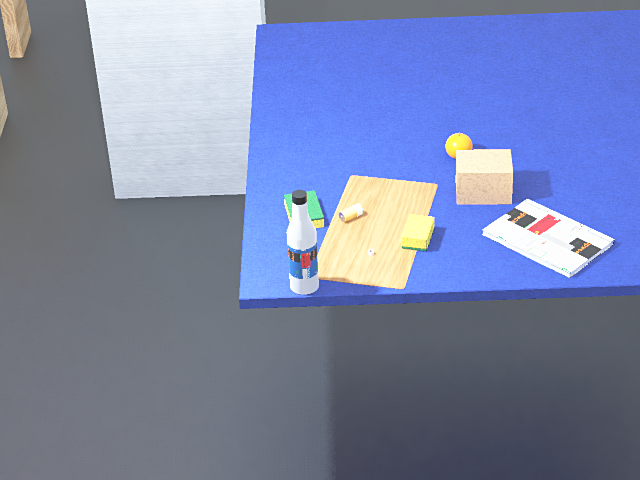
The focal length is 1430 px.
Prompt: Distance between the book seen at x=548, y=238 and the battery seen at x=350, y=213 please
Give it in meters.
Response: 0.43 meters

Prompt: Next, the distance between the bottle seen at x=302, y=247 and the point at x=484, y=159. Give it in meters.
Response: 0.54 meters

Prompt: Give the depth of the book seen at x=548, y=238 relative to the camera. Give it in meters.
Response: 3.05 meters

